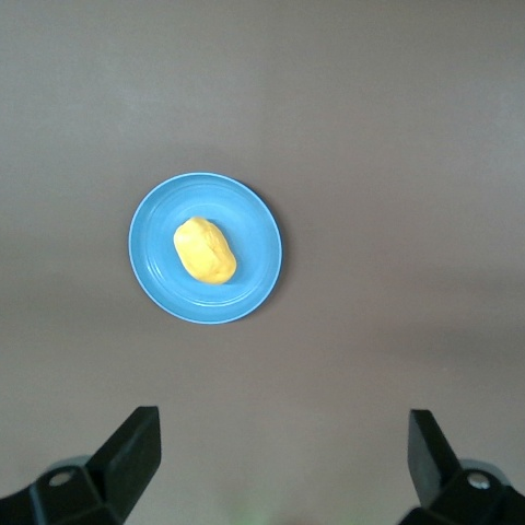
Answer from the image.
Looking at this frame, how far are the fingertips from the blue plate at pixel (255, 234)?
About 40.7 centimetres from the blue plate at pixel (255, 234).
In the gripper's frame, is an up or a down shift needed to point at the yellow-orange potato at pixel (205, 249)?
To aim directly at the yellow-orange potato at pixel (205, 249), the end effector must shift, in its own frame, up.
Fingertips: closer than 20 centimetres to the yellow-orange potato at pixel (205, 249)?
No
